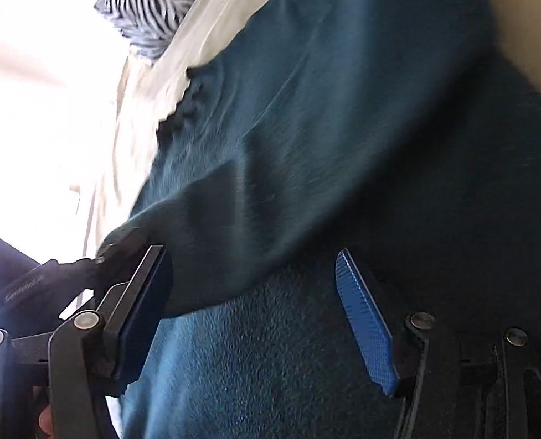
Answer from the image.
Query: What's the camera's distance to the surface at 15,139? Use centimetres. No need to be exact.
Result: 189 cm.
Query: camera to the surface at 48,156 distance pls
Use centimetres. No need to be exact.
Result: 210 cm.
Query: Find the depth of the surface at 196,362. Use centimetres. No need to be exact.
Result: 22 cm.
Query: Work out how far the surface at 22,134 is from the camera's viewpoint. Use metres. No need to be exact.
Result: 1.88 m.
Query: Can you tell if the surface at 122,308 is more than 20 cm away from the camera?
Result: No.
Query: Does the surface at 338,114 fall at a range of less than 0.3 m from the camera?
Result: Yes.
